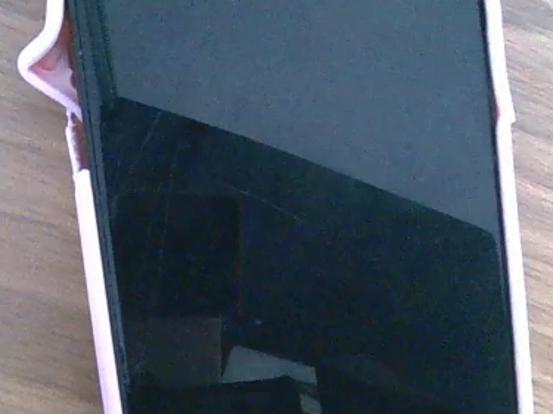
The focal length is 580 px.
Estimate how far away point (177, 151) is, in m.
0.096
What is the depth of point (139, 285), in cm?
9.5
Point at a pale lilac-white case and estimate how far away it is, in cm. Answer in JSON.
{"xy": [44, 65], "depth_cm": 9.4}
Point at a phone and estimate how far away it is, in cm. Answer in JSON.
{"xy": [291, 102], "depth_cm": 9.9}
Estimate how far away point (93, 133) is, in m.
0.094
